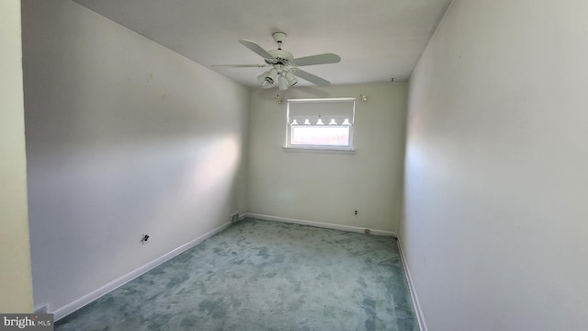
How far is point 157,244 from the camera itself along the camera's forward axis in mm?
2801

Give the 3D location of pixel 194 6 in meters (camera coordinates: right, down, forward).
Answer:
(-0.75, -1.19, 1.87)

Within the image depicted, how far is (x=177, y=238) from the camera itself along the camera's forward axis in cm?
309

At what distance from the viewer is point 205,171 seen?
3541 millimetres

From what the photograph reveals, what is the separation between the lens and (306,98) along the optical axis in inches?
167

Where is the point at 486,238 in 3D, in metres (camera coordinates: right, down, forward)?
(0.78, 0.30, 1.01)

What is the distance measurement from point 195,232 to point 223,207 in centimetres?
71

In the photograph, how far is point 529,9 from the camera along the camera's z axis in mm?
803

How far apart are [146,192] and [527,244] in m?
2.92

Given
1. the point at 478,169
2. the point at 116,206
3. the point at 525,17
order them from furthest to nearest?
the point at 116,206 → the point at 478,169 → the point at 525,17

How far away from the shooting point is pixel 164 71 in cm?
273

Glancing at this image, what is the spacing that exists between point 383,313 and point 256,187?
3.04m

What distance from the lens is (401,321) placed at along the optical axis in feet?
6.75

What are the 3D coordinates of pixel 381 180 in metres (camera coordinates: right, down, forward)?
(1.41, 0.24, 4.00)

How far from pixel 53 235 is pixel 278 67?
2201mm

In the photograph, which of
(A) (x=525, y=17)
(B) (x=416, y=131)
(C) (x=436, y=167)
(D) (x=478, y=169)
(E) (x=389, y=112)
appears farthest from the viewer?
(E) (x=389, y=112)

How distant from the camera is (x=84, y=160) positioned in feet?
6.64

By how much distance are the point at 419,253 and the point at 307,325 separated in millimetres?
1132

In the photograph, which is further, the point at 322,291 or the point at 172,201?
the point at 172,201

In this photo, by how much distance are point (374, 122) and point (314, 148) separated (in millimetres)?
1051

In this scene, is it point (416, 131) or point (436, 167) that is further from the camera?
point (416, 131)

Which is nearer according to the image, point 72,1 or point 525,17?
point 525,17

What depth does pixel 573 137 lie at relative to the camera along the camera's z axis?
1.96 feet
